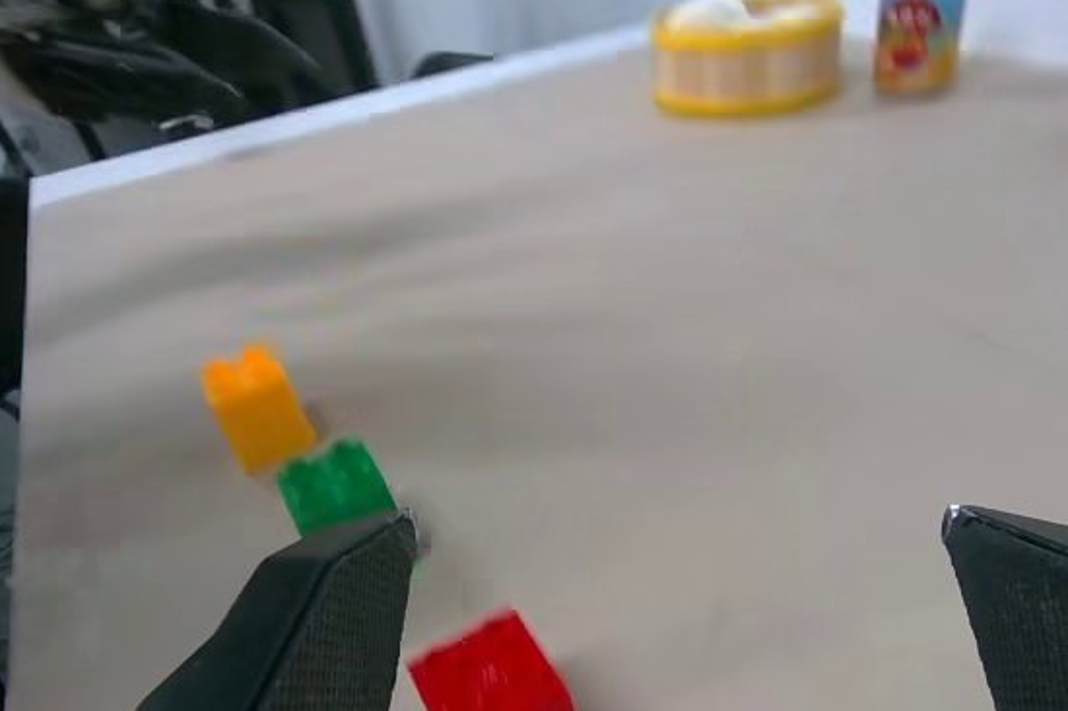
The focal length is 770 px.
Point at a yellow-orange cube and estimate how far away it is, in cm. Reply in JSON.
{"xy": [249, 391], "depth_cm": 29.6}
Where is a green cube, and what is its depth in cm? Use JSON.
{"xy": [334, 488], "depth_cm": 24.5}
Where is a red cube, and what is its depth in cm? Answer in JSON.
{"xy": [498, 702], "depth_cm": 16.8}
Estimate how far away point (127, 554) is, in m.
0.288
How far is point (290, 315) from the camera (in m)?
0.424
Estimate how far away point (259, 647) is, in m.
0.064
